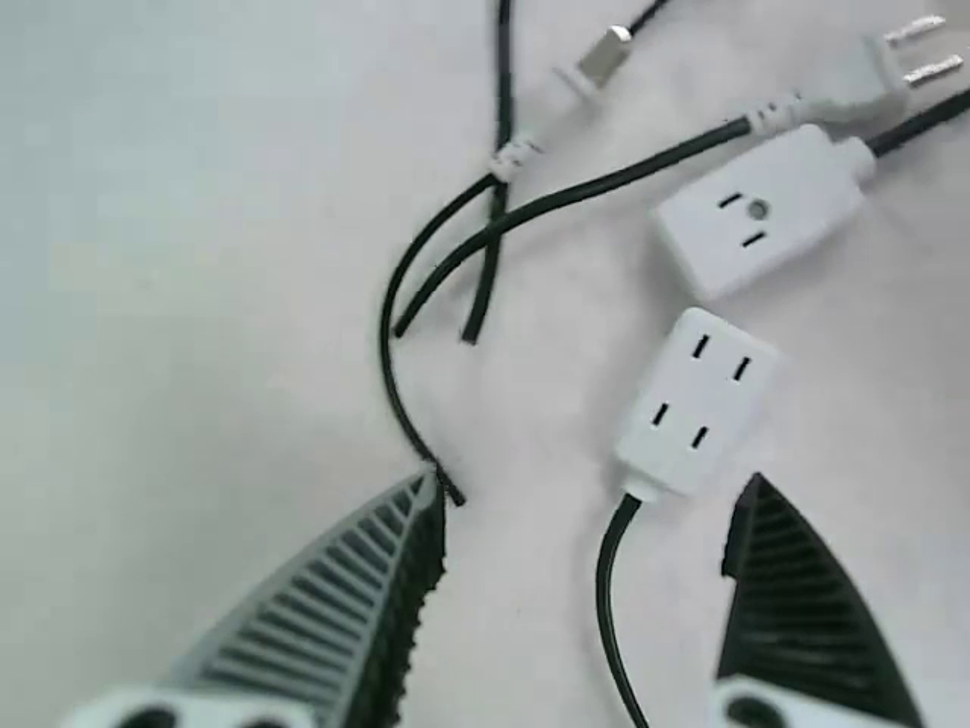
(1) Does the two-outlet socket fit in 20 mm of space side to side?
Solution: no
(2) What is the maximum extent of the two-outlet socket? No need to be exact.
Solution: 49 mm
